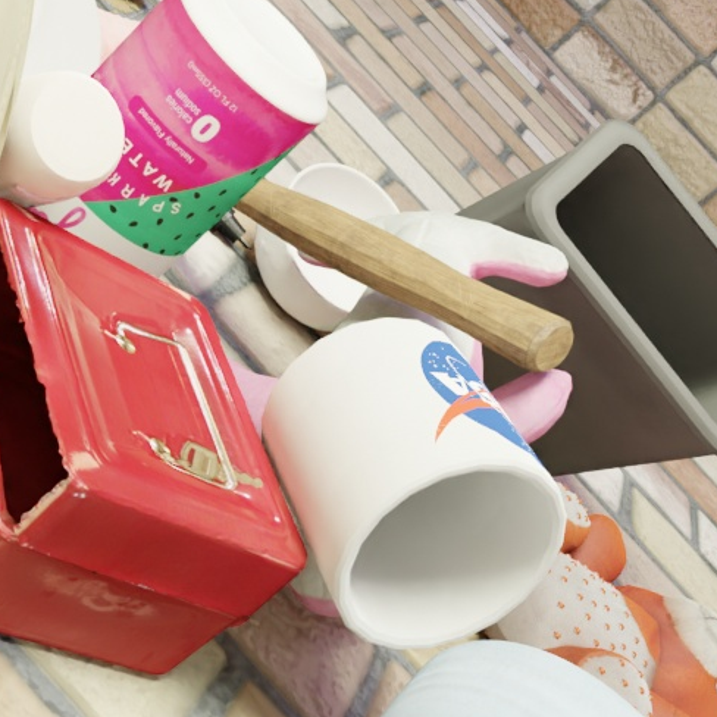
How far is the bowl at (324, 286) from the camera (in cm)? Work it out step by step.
Endpoints: (370, 178), (277, 304)
Physical span ≈ 9.8 cm
Span in pixels = √((370 - 277)² + (304 - 178)²) = 157 px
Focal length ≈ 1350 px
Depth = focal length × physical span / span in pixels = 1350 × 9.8 / 157 = 84.3 cm
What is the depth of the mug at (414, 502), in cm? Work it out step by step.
Endpoints: (337, 329), (487, 628)
Physical span ≈ 13.1 cm
Span in pixels = √((487 - 337)² + (628 - 329)²) = 335 px
Depth = focal length × physical span / span in pixels = 1350 × 13.1 / 335 = 52.8 cm
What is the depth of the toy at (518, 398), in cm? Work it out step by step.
Endpoints: (559, 251), (313, 611)
Physical span ≈ 22.3 cm
Span in pixels = √((559 - 313)² + (611 - 251)²) = 436 px
Depth = focal length × physical span / span in pixels = 1350 × 22.3 / 436 = 69.0 cm
